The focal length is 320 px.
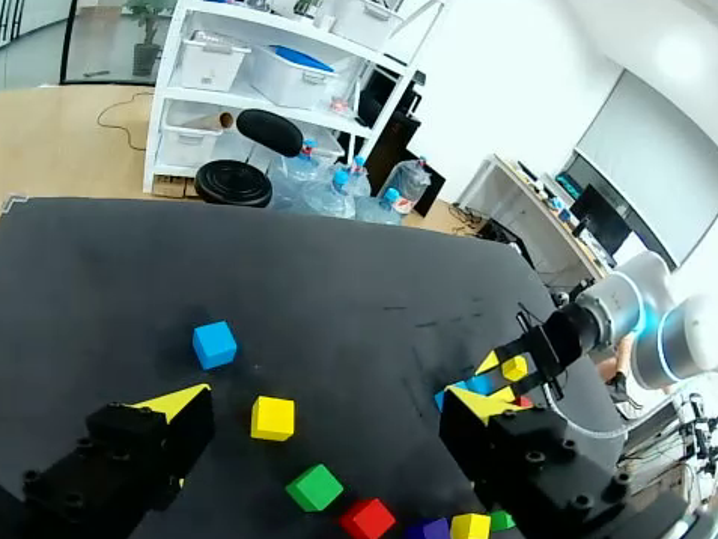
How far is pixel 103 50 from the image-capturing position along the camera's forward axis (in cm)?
171.7

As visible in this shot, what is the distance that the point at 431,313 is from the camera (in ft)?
1.550

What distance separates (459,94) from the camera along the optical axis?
218.7cm

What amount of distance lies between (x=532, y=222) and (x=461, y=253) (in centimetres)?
304.5

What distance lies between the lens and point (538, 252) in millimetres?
3073

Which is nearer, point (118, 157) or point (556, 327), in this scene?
point (556, 327)

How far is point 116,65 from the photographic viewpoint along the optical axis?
1916 mm

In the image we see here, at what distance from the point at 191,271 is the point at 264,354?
125 millimetres

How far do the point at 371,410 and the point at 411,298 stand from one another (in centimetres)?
20.4

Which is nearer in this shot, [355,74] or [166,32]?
[355,74]

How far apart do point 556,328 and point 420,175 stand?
6.418 feet

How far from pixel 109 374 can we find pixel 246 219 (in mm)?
279

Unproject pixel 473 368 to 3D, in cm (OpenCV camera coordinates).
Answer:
(17.2, 14.4, 43.3)

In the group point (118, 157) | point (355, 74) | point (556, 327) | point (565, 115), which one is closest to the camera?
point (556, 327)

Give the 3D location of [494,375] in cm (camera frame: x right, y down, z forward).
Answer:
(21.5, 16.3, 44.4)

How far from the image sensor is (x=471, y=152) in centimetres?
268.0

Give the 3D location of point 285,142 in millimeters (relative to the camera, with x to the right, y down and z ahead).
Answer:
(-278, -498, 1142)

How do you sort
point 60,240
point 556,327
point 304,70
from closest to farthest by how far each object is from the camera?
point 60,240, point 556,327, point 304,70

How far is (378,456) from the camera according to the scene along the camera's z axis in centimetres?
27.5

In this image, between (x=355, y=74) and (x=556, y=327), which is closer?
(x=556, y=327)

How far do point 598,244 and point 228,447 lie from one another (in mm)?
3235

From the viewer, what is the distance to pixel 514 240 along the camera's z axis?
2.871 meters

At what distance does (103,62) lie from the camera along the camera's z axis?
71.40 inches
